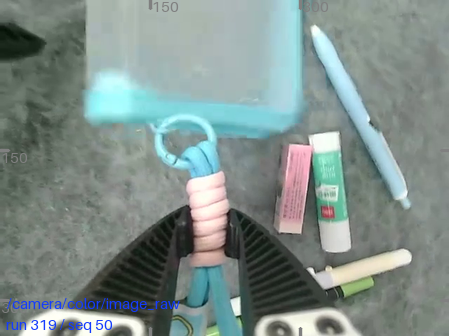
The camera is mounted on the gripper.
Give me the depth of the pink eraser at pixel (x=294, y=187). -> ~8.1 in
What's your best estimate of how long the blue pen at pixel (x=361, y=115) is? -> ~5.9 in
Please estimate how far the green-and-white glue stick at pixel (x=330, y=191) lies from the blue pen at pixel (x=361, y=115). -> ~2.3 in
